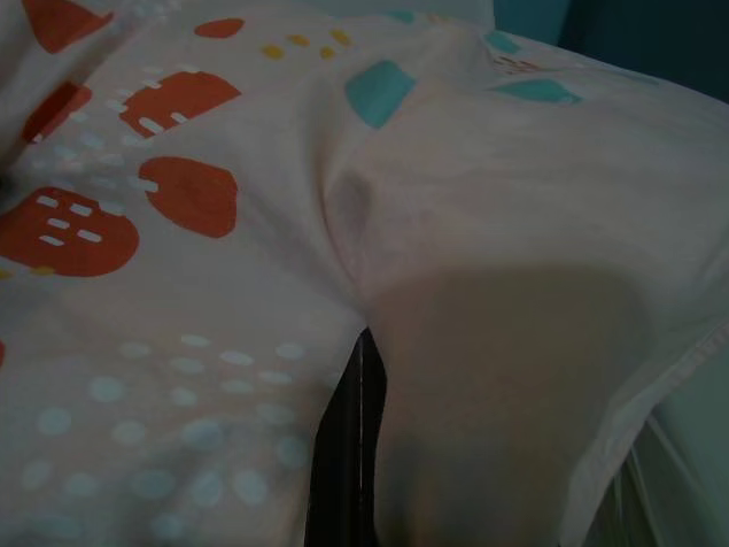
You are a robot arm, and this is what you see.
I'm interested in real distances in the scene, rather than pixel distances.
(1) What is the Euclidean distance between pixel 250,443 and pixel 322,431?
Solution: 1.9 cm
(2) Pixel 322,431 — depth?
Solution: 7.4 cm
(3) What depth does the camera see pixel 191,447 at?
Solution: 8.2 cm
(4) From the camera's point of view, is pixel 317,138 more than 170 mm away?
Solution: No
